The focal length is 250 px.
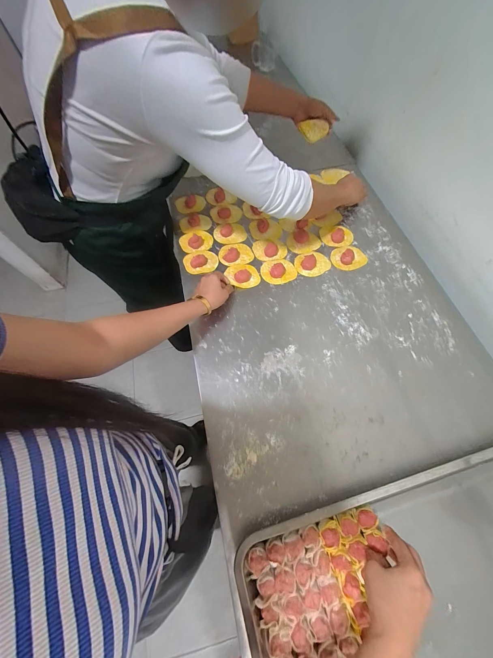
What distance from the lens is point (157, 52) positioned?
1.075 ft

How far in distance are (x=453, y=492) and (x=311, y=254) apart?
1.777 feet

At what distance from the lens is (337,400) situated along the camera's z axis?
505 mm

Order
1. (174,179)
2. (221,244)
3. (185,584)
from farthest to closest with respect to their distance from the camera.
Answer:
(221,244), (174,179), (185,584)

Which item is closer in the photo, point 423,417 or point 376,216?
point 423,417

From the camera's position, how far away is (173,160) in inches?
18.69

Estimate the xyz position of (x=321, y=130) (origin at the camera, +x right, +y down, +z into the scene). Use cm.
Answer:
(19.9, -52.3, 67.3)

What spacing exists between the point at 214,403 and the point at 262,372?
0.376 feet

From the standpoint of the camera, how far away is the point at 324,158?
917mm

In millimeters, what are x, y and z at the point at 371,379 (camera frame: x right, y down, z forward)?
(256, 103, 523)

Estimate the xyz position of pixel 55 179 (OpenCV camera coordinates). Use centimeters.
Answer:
(-45.7, -35.7, 61.0)

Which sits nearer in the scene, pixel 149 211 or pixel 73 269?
pixel 149 211

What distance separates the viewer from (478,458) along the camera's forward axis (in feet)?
1.335

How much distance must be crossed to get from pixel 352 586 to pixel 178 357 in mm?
1152

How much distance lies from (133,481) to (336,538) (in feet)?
1.049

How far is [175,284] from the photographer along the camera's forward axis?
32.42 inches

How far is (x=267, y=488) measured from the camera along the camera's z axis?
0.443 meters

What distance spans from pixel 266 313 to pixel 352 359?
0.212 metres

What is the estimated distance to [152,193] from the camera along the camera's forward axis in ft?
1.860

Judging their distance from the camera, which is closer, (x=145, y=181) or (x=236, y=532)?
(x=236, y=532)

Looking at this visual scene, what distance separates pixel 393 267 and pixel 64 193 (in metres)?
0.764

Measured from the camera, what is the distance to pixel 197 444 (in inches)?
46.29

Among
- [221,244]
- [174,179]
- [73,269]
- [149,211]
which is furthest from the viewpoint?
[73,269]
